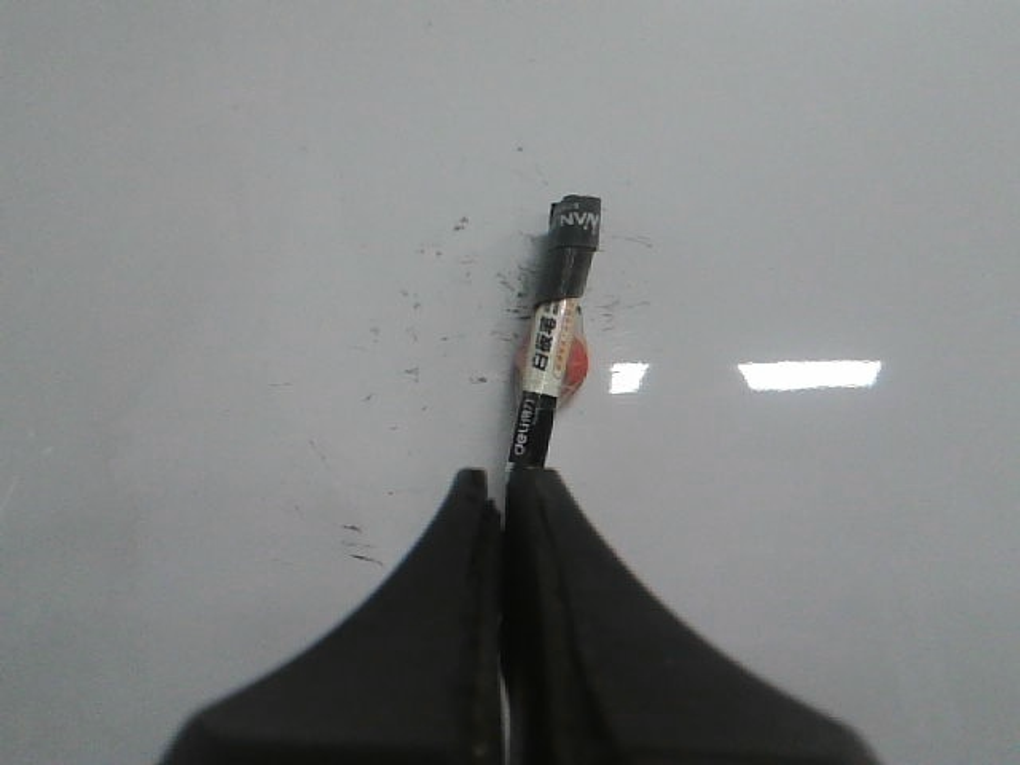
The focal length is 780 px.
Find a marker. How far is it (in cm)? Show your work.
Position in the image: (576, 219)
Edges: (531, 330), (574, 338)
Apparent span = sqrt((574 - 531)^2 + (338 - 330)^2) = 44 px
Physical span: about 1.7 cm
Depth = focal length * physical span / apparent span = 780 * 1.7 / 44 = 30.1 cm
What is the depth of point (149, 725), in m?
0.334
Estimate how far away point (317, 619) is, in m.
0.328
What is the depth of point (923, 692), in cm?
30.9
